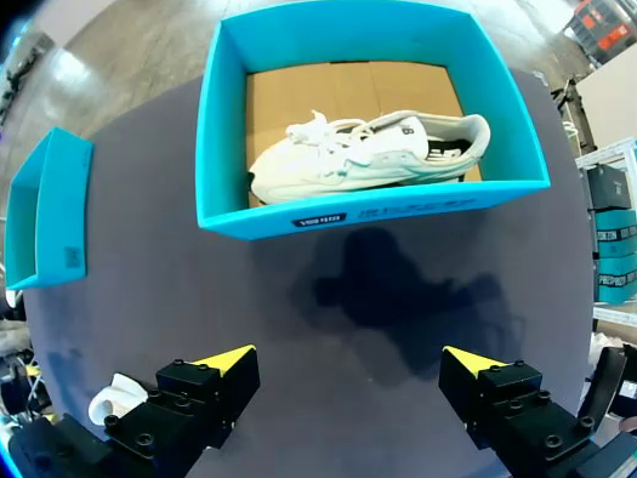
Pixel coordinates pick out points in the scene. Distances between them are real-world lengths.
- distance between the spot at pixel x=238, y=340 and the spot at pixel x=375, y=80: 457 mm
- distance between the spot at pixel x=407, y=97 and the spot at pixel x=408, y=451: 599 mm
- distance between the spot at pixel x=273, y=52 and the spot at pixel x=496, y=211: 437 mm
- depth at the spot at pixel x=407, y=97: 351 mm
- range to the spot at pixel x=496, y=211: 331 mm
